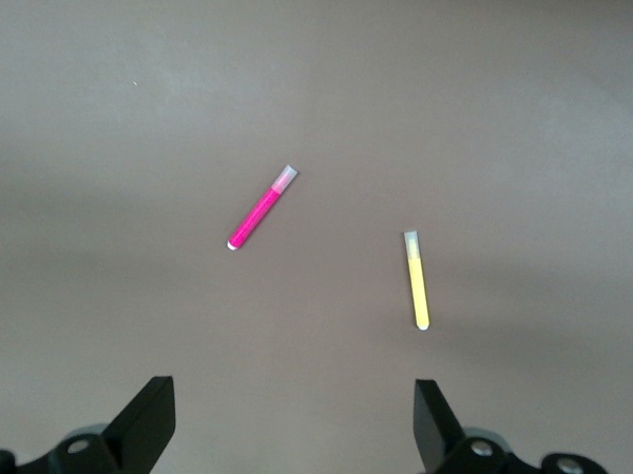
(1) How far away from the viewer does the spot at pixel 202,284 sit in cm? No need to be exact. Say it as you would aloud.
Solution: Fifty-six centimetres.
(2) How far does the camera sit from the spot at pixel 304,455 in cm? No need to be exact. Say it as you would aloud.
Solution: Fifty-nine centimetres.
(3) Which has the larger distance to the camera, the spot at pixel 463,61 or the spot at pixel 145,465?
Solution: The spot at pixel 463,61.
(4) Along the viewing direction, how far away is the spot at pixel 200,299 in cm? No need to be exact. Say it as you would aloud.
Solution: Fifty-six centimetres.
